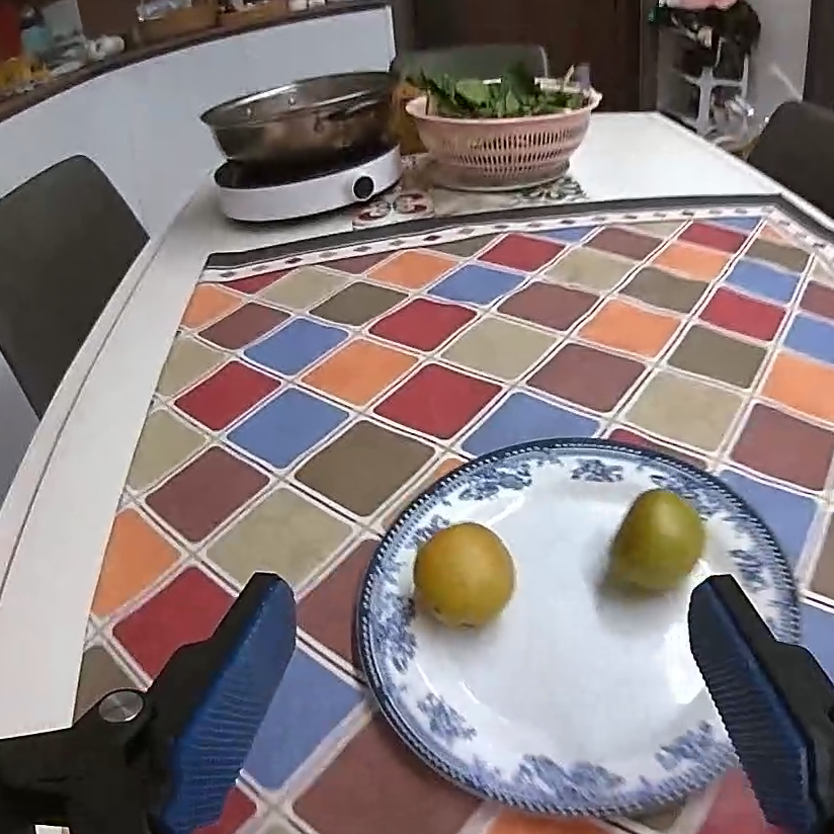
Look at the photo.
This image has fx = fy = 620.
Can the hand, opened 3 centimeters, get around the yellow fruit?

no

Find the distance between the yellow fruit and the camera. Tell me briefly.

27.1 centimeters.

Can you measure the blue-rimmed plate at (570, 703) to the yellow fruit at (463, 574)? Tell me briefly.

approx 7.7 centimeters

